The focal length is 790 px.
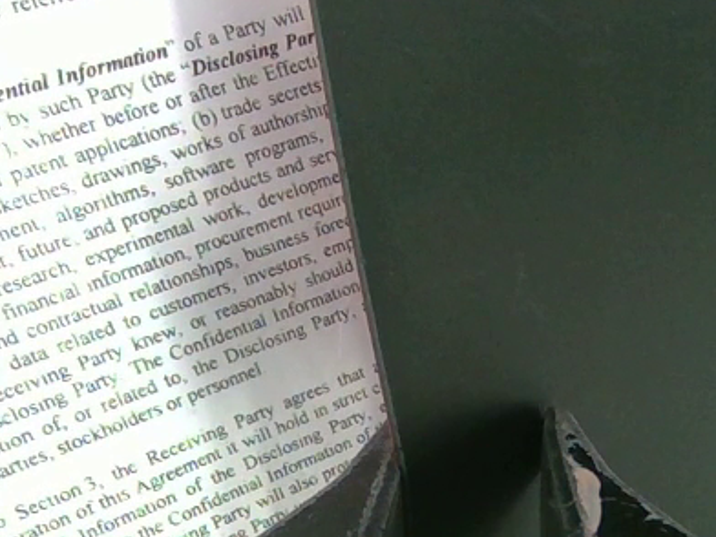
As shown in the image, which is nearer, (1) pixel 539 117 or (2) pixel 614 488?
(2) pixel 614 488

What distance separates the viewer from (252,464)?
15.8cm

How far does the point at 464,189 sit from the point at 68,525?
9.5cm

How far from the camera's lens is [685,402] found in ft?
0.53

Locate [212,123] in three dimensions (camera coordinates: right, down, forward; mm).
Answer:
(-26, -26, 153)

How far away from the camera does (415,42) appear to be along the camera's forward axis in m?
0.14

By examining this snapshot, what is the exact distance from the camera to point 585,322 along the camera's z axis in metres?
0.15

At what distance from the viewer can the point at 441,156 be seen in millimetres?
140

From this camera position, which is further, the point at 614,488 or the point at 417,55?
the point at 417,55

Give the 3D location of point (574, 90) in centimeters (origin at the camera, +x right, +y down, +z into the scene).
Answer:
(4.1, -3.3, 14.6)

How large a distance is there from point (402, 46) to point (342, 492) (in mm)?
75

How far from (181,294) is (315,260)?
0.03 meters

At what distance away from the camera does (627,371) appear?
0.16 metres

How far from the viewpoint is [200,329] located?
154mm

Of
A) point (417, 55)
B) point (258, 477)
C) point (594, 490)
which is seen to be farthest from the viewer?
point (258, 477)

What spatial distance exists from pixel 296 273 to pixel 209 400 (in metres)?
0.03

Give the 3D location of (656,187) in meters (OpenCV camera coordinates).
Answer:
(0.061, -0.017, 0.155)

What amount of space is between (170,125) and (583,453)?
93mm

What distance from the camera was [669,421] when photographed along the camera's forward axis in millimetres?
161

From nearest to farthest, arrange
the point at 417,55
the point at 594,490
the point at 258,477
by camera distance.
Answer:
the point at 594,490
the point at 417,55
the point at 258,477

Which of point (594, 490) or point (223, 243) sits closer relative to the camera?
point (594, 490)

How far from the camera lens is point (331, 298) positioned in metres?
0.16
